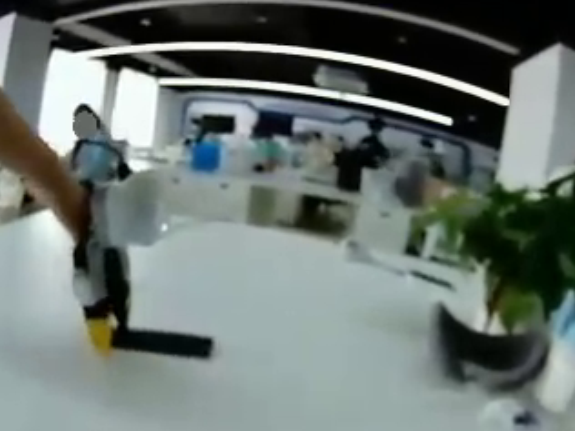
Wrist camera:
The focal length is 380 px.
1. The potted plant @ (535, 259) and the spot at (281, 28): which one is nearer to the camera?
The potted plant @ (535, 259), I think.
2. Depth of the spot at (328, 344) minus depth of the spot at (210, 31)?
Approximately -4.25 m.
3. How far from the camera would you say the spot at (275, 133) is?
Roughly 5.49 m from the viewpoint.
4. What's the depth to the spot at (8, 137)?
The spot at (8, 137) sits about 0.31 m away.
